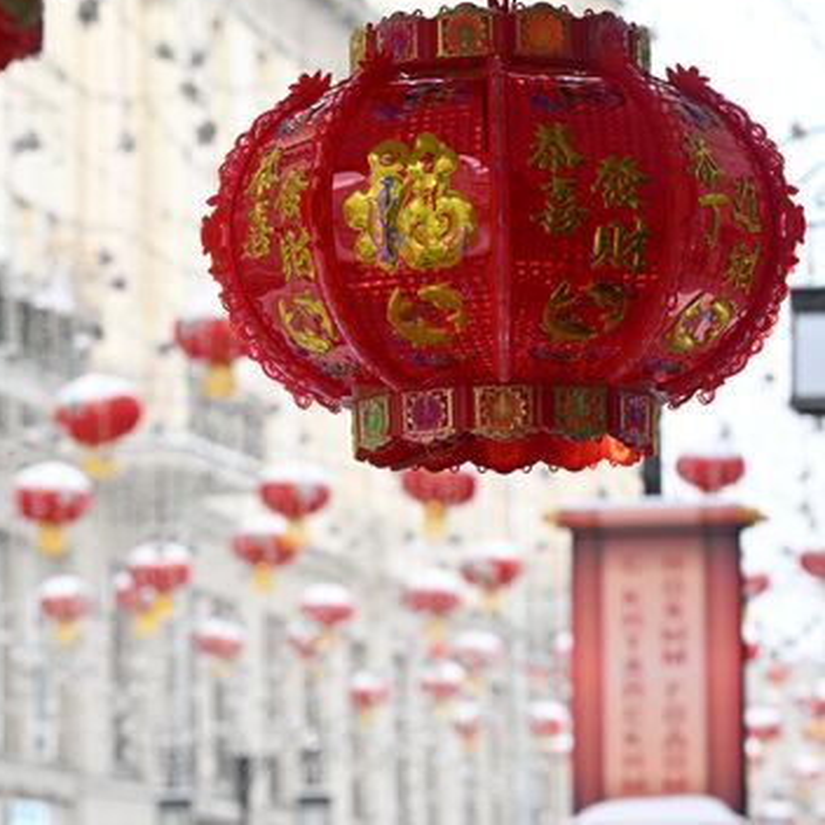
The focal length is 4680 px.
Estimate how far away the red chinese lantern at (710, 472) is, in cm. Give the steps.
Endpoints: (675, 469), (745, 470)
Real span ≈ 34.0 cm
Apparent span = sqrt((745 - 675)^2 + (470 - 469)^2) = 70 px
Distance from the camera = focal length * real span / apparent span = 4680 * 34.0 / 70 = 2273.1 cm
